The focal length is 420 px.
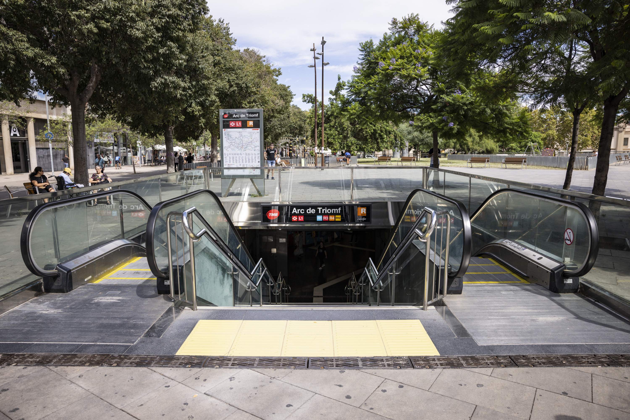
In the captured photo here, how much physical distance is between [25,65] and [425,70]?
1323 centimetres

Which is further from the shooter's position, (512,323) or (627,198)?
(627,198)

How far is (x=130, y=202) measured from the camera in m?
8.36

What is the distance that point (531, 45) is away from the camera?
7.79m

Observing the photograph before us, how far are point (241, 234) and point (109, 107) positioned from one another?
800cm

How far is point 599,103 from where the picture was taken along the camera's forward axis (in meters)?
10.7

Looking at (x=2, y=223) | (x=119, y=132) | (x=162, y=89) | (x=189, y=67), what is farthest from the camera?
(x=119, y=132)

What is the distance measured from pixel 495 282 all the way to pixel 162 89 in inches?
492

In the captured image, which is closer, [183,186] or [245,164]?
[183,186]

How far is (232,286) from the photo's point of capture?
25.2ft

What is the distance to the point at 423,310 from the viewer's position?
191 inches

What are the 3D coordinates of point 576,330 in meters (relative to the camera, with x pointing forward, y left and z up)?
(4.30, -2.67, -1.23)

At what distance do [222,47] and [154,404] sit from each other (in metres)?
27.2

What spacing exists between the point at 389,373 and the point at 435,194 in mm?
4130

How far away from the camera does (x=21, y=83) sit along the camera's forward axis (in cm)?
1206

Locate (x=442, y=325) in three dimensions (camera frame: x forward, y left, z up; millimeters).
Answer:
(4445, -1346, -1212)

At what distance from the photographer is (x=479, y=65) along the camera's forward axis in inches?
404

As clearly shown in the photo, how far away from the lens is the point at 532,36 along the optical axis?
8.15m

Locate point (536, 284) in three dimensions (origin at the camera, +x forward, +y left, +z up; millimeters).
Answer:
(5957, -3119, -1049)

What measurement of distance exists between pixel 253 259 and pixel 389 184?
7.88 metres

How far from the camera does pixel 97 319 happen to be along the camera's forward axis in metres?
4.61

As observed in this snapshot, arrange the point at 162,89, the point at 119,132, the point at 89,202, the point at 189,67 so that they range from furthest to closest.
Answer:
the point at 119,132, the point at 189,67, the point at 162,89, the point at 89,202

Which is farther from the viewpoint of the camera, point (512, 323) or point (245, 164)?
point (245, 164)
